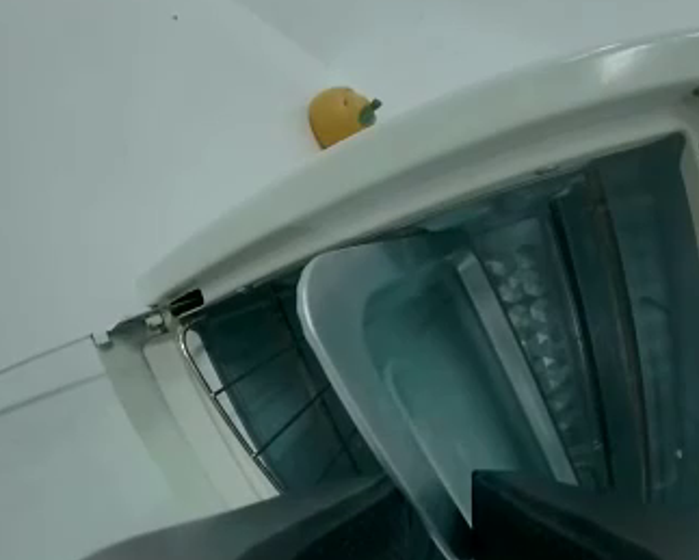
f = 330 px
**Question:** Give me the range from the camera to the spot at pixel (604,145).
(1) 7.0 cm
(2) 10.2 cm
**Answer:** 1

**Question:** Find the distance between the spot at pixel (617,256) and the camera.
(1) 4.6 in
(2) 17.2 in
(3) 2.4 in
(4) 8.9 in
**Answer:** 1

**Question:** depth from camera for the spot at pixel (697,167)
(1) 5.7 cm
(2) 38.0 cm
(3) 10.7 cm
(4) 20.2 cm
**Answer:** 1

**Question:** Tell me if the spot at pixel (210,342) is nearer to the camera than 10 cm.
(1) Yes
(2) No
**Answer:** 2

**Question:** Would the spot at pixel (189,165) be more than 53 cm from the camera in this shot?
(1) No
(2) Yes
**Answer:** 1

